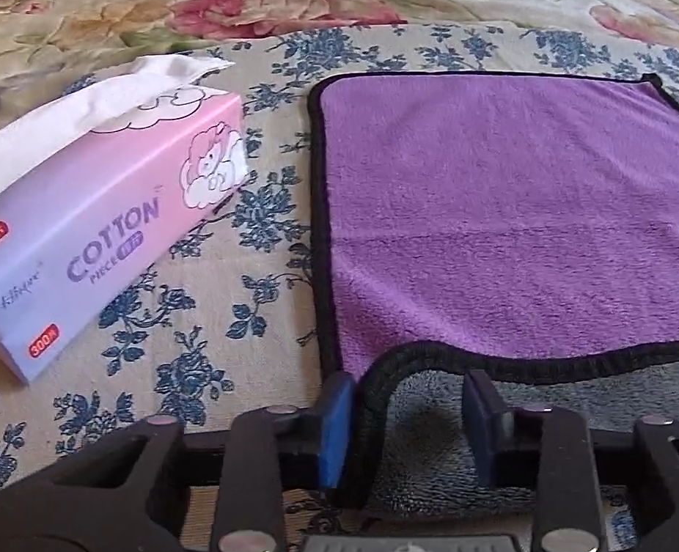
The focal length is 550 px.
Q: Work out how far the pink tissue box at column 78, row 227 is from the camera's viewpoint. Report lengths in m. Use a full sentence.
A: The distance between the lens and the pink tissue box at column 78, row 227 is 0.190 meters.
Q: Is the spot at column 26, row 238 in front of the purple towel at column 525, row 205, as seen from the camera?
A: Yes
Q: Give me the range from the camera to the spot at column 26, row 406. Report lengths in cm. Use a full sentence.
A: Along the camera's viewing axis, the spot at column 26, row 406 is 18.5 centimeters out.
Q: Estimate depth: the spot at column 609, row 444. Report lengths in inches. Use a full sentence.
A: The z-distance from the camera to the spot at column 609, row 444 is 3.5 inches.
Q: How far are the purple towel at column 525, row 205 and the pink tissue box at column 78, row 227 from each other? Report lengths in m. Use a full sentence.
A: Going straight from the purple towel at column 525, row 205 to the pink tissue box at column 78, row 227 covers 0.206 meters.
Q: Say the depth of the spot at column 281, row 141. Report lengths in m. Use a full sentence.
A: The range from the camera to the spot at column 281, row 141 is 0.317 meters.
